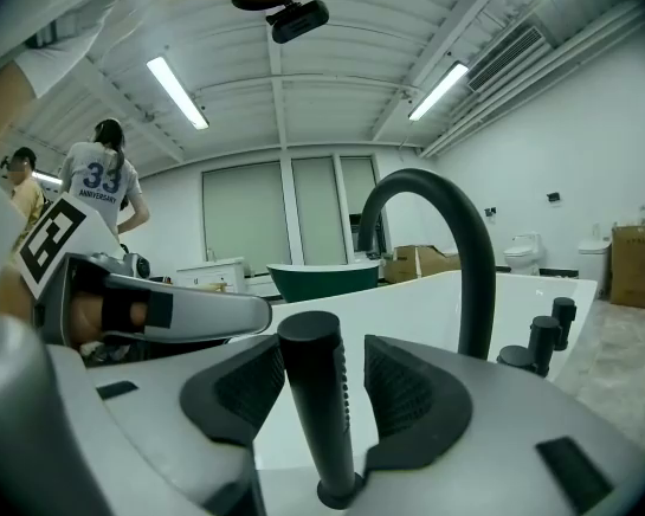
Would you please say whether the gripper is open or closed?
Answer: The gripper is open, with its jaws on either side of a black cylindrical handle.
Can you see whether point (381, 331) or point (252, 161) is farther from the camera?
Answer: point (252, 161)
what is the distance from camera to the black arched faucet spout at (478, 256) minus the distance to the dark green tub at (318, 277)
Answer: around -5.2ft
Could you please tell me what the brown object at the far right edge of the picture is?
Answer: A cardboard box
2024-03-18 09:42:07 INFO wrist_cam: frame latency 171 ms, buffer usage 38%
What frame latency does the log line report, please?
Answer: 171 ms
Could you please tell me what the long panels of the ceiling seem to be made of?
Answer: They seem to be made of white-painted corrugated metal.
